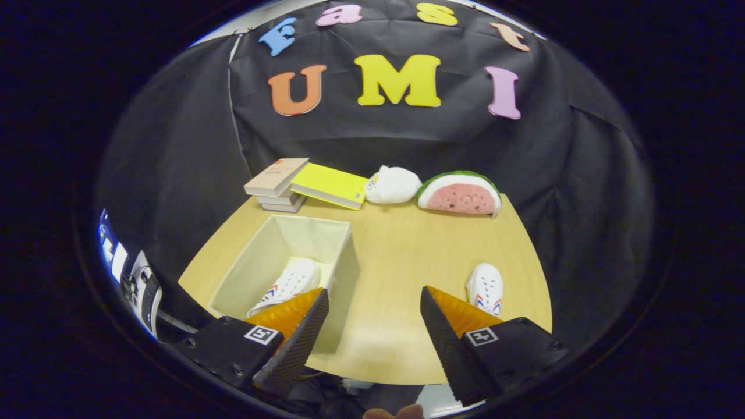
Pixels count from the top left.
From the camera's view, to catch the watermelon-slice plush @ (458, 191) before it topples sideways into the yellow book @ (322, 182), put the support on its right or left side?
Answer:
left
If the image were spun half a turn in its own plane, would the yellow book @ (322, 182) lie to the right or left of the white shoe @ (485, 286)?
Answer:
right
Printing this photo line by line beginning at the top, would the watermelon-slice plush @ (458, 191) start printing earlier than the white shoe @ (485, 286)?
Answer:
yes
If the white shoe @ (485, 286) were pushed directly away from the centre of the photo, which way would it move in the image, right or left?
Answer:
right
